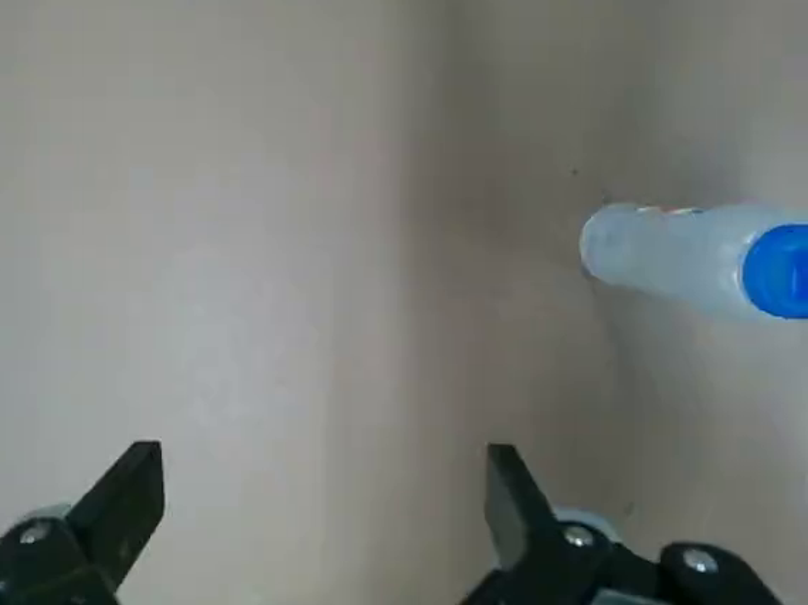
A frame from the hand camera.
I want to know the distance between the gripper fingertips and the blue cap.
=> 0.339 m.
